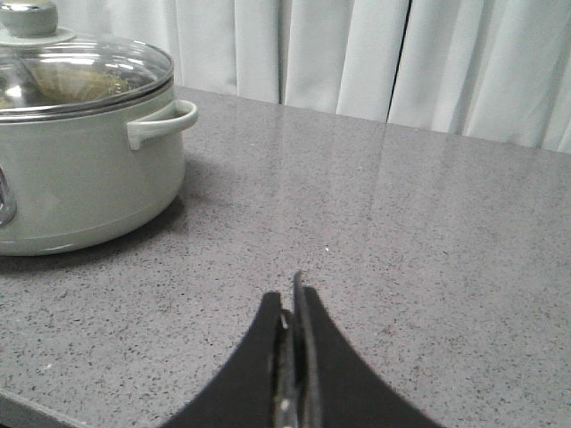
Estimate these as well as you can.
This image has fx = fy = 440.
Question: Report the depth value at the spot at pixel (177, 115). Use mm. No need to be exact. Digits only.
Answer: 407

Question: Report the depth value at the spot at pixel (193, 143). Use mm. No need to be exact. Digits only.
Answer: 635

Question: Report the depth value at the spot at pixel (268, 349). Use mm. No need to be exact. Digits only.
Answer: 83

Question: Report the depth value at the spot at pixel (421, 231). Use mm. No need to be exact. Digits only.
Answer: 471

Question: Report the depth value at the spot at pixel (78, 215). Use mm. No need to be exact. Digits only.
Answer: 364

